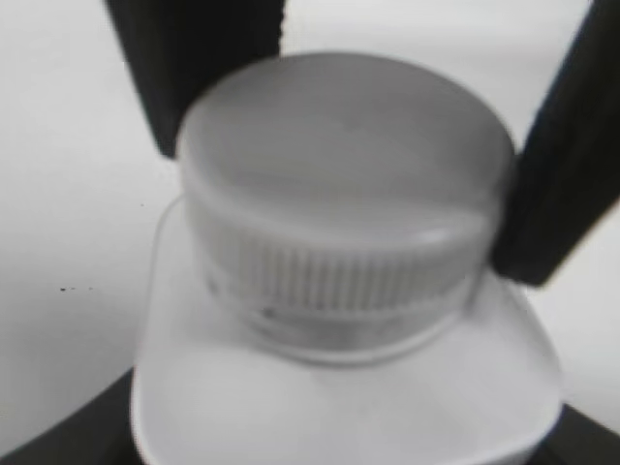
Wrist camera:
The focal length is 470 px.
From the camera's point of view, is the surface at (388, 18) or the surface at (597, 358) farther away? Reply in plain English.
The more distant is the surface at (388, 18).

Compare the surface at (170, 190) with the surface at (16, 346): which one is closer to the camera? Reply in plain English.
It's the surface at (16, 346).

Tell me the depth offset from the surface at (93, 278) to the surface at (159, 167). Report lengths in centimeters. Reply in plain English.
4.0 cm, approximately.

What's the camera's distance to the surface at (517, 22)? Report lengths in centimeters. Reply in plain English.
About 37.4 cm from the camera.

